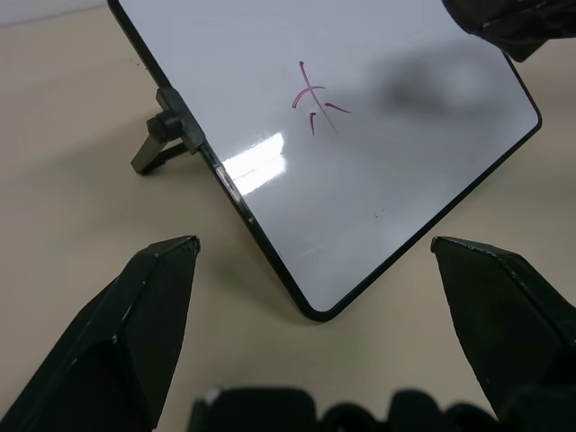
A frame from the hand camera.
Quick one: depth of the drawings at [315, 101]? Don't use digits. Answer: Twenty centimetres
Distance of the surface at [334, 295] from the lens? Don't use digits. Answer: Eighteen centimetres
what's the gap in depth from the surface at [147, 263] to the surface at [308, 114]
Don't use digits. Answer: Twelve centimetres
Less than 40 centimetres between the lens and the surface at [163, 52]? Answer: Yep
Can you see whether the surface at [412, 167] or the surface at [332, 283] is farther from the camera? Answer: The surface at [412, 167]
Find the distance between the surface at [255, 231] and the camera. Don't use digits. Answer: Seventeen centimetres
